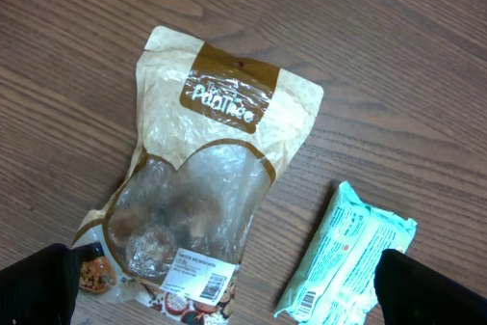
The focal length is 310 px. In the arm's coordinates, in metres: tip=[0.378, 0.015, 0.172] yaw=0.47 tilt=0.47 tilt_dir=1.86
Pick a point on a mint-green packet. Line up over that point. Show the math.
Mint-green packet: at (329, 297)
Where the gripper would land: (205, 196)
Offset right in the picture ≈ 0.106 m
Offset up in the picture ≈ -0.087 m
Picture right, in the arm's axes = (cos(yaw), sin(yaw)) = (cos(0.47), sin(0.47)) = (0.892, 0.453)
Picture up, in the arm's axes = (-sin(yaw), cos(yaw)) = (-0.453, 0.892)
Move = offset right * picture right + offset up * picture up = 0.106 * (0.892, 0.453) + (-0.087) * (-0.453, 0.892) = (0.134, -0.030) m
Goal = tip + move = (0.378, 0.015) + (0.134, -0.030) = (0.512, -0.015) m
Distance to move = sqrt(0.134^2 + (-0.030)^2) = 0.137 m
Lined up already (within 0.02 m)? 0.137 >= 0.02, so no
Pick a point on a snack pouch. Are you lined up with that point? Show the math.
Snack pouch: at (228, 108)
Where the gripper would land: (205, 196)
Offset right in the picture ≈ 0.017 m
Offset up in the picture ≈ 0.070 m
Picture right, in the arm's axes = (cos(yaw), sin(yaw)) = (cos(0.47), sin(0.47)) = (0.892, 0.453)
Picture up, in the arm's axes = (-sin(yaw), cos(yaw)) = (-0.453, 0.892)
Move = offset right * picture right + offset up * picture up = 0.017 * (0.892, 0.453) + 0.070 * (-0.453, 0.892) = (-0.017, 0.070) m
Goal = tip + move = (0.378, 0.015) + (-0.017, 0.070) = (0.361, 0.085) m
Distance to move = sqrt((-0.017)^2 + 0.070^2) = 0.072 m
Lined up (within 0.02 m)? 0.072 >= 0.02, so no
